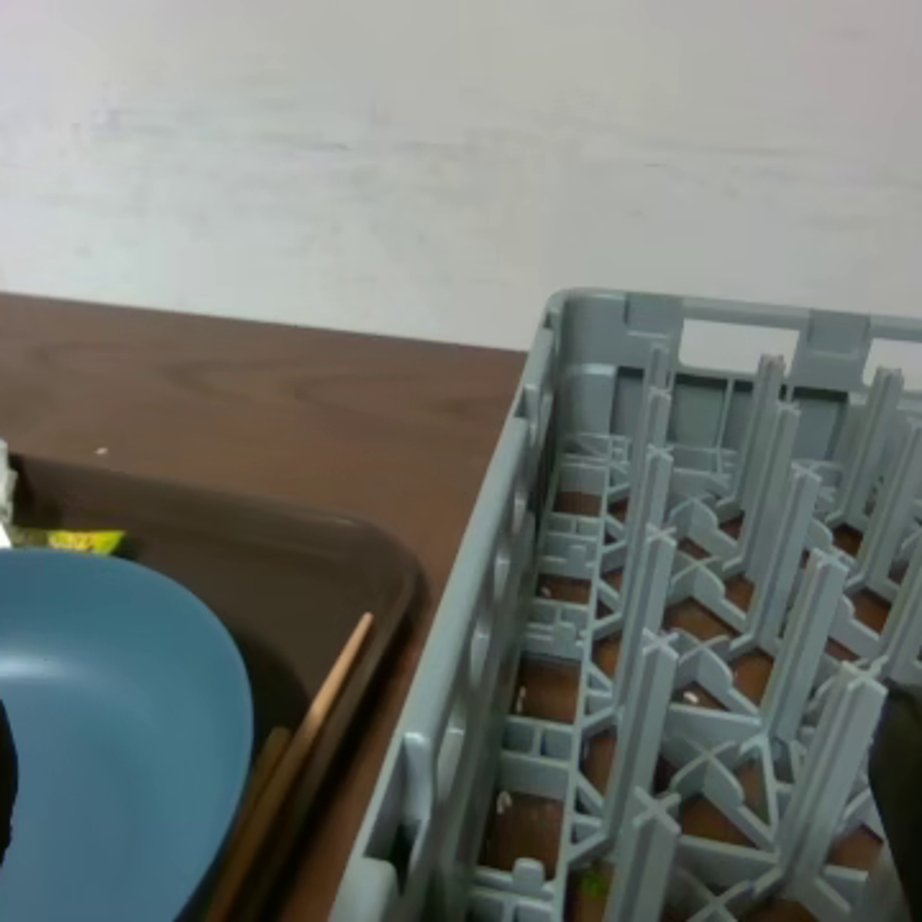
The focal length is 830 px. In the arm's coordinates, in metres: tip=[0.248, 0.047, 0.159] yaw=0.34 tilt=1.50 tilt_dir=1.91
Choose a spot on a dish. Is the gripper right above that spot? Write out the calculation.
Dish: at (24, 679)
Where the gripper would land: below the image
Error right in the image: about -0.162 m
Error up in the image: about 0.166 m
Image right, in the arm's axes = (cos(yaw), sin(yaw)) = (cos(0.34), sin(0.34)) = (0.943, 0.333)
Image up, in the arm's axes = (-sin(yaw), cos(yaw)) = (-0.333, 0.943)
Move = error right * image right + error up * image up = -0.162 * (0.943, 0.333) + 0.166 * (-0.333, 0.943) = (-0.208, 0.103) m
Goal = tip + move = (0.248, 0.047) + (-0.208, 0.103) = (0.040, 0.150) m
Distance to move = sqrt((-0.208)^2 + 0.103^2) = 0.232 m
Lined up (within 0.02 m)? 0.232 >= 0.02, so no
